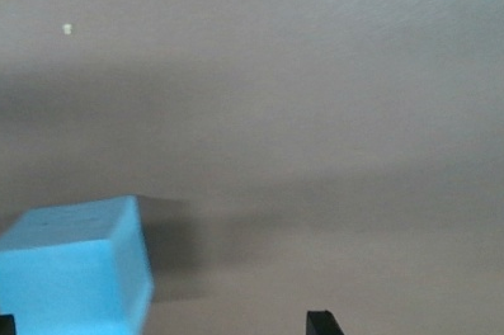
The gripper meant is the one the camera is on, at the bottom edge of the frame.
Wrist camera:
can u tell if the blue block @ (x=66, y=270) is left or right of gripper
left

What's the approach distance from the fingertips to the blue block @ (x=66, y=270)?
approx. 1.7 inches

